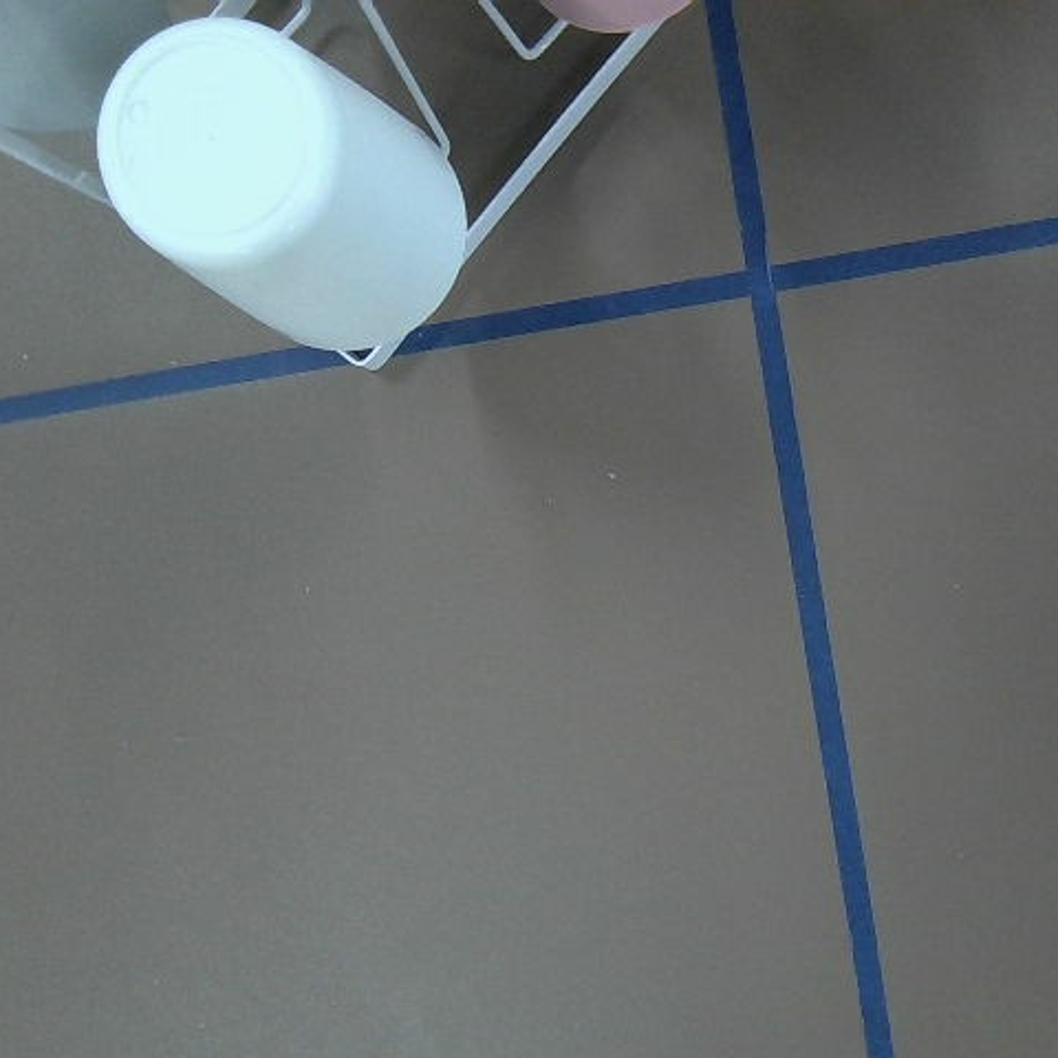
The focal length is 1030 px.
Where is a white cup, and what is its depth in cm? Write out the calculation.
Location: (256, 166)
Endpoints: (211, 288), (349, 81)
Size in pixels = √((349 - 211)² + (288 - 81)²) = 249 px
Physical size ≈ 6.0 cm
Distance = focal length × physical size / size in pixels = 1030 × 6.0 / 249 = 24.8 cm
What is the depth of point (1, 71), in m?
0.26
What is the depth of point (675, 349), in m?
0.39
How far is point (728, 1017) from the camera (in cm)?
39.3
